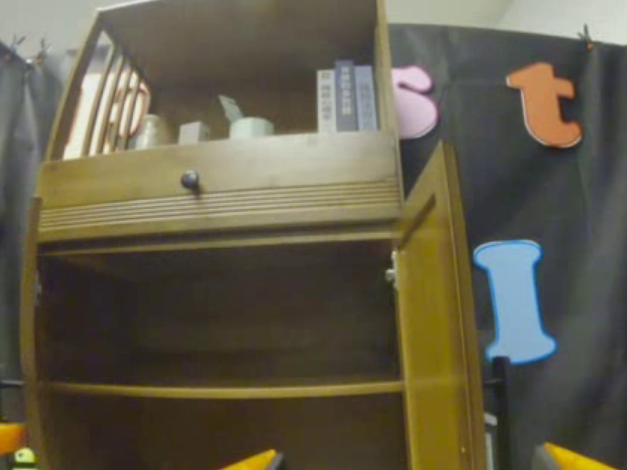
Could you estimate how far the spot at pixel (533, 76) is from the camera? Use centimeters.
Roughly 108.7 centimeters from the viewpoint.
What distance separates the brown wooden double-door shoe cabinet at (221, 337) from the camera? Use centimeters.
The depth is 82.9 centimeters.
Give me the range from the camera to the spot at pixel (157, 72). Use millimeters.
Its depth is about 984 millimeters.
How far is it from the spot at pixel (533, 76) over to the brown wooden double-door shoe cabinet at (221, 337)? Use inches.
My estimate is 40.6 inches.
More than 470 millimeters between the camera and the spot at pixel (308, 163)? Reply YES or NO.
YES
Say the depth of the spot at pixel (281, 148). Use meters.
About 0.622 meters from the camera.
